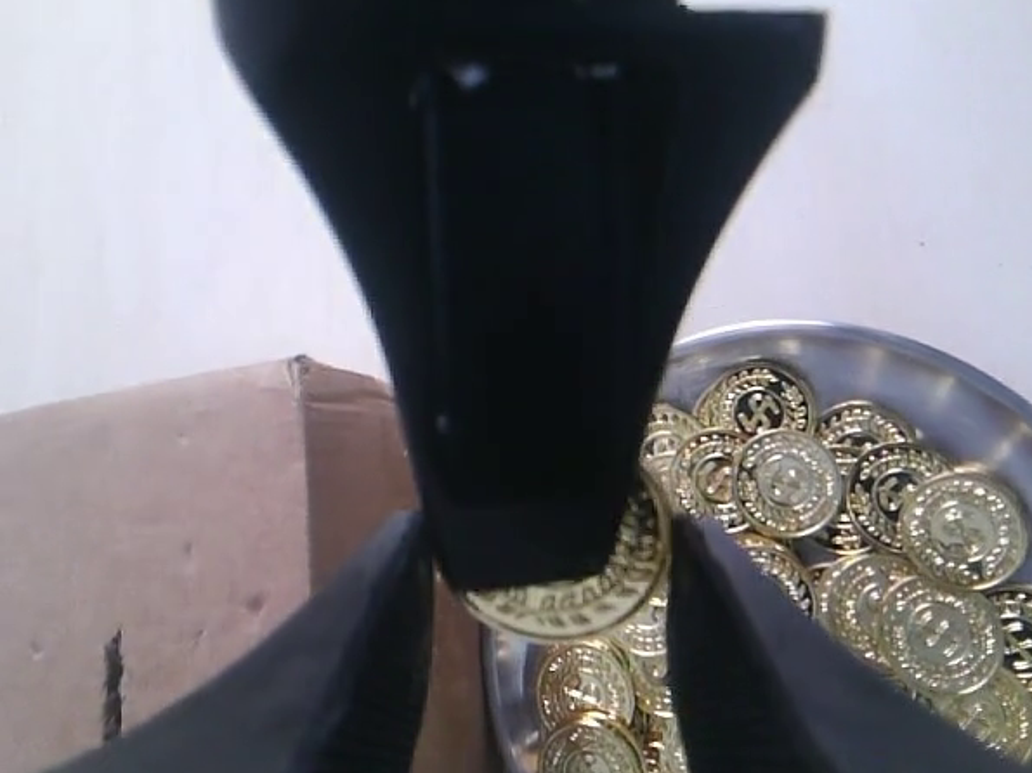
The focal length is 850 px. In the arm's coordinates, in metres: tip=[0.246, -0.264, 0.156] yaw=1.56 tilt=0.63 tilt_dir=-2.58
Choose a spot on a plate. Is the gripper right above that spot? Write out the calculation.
Plate: at (965, 413)
Spot straight below the gripper: (563, 577)
Gap right in the image ≈ 0.065 m
Gap up in the image ≈ 0.036 m
Image right, in the arm's axes = (cos(yaw), sin(yaw)) = (cos(1.56), sin(1.56)) = (0.011, 1.000)
Image up, in the arm's axes = (-sin(yaw), cos(yaw)) = (-1.000, 0.011)
Move = gap right · image right + gap up · image up = 0.065 · (0.011, 1.000) + 0.036 · (-1.000, 0.011) = (-0.035, 0.065) m
Goal = tip + move = (0.246, -0.264) + (-0.035, 0.065) = (0.211, -0.199) m
Length of the move = √((-0.035)² + 0.065²) = 0.074 m
Lined up (within 0.02 m)? 0.074 ≥ 0.02, so no
